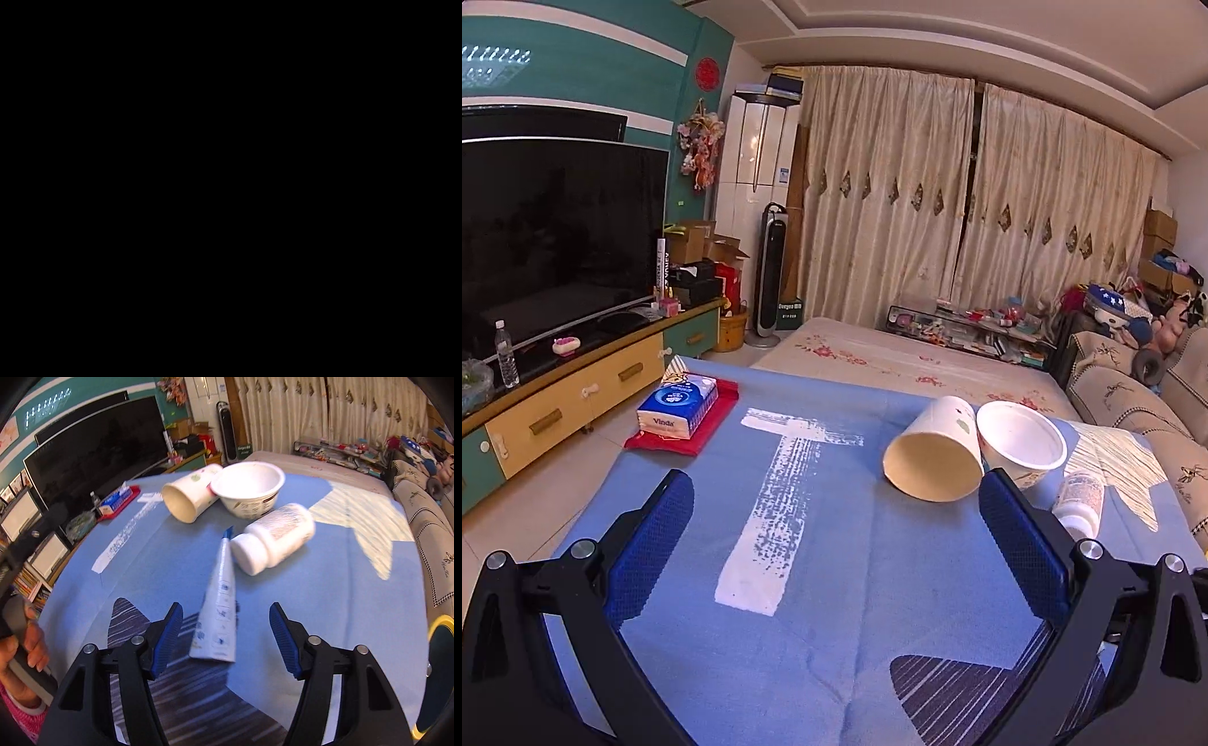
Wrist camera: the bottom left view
Input: Is the flattened white tube at pixel (220,604) nearer than 18 centimetres to the camera or not? (Y/N)
Output: Y
Input: Is the white bowl at pixel (250,488) out past 30 centimetres from the camera? (Y/N)
Output: N
Input: Give me the range from the camera to the tipped paper cup at pixel (190,496). Answer in cm. A rough figure will do. Say it as you would aloud.
Output: Twenty-one centimetres
